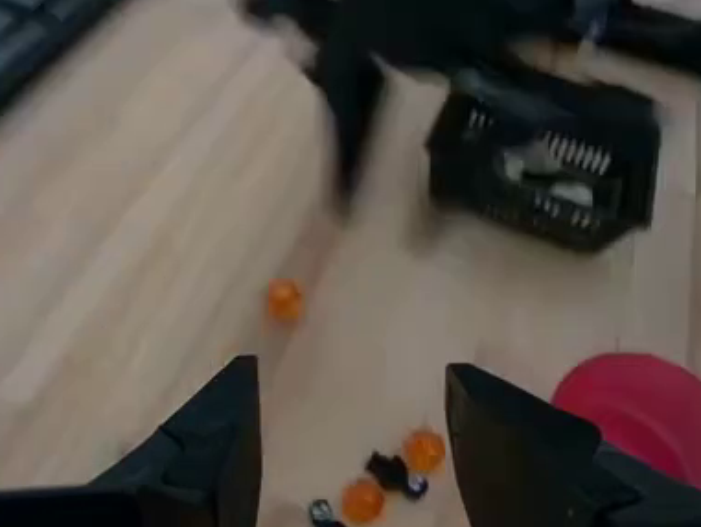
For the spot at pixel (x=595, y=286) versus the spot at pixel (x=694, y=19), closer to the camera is the spot at pixel (x=595, y=286).
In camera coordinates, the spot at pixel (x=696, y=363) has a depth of 39.8 cm.
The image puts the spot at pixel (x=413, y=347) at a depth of 37.9 cm.
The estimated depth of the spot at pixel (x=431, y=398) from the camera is 35.8 cm.
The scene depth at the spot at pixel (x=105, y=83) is 49.0 cm.
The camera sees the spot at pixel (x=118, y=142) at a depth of 45.2 cm.
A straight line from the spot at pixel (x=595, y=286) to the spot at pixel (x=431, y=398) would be 15.7 cm long.
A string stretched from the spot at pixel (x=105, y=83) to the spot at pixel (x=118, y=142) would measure 7.2 cm.
